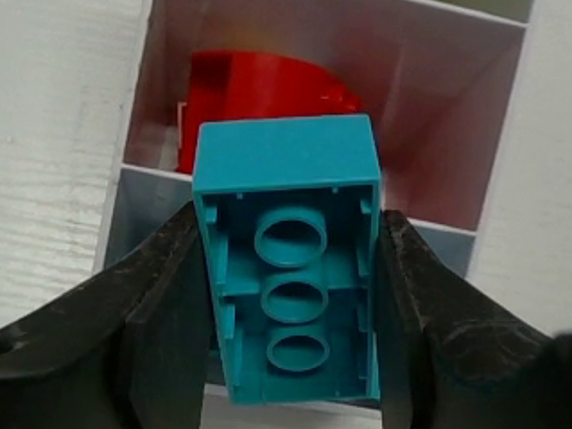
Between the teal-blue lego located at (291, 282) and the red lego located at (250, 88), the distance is 6 cm.
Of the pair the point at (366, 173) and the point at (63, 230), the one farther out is the point at (63, 230).
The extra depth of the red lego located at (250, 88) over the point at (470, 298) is 8 cm.
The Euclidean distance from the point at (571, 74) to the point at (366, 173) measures 22 cm.
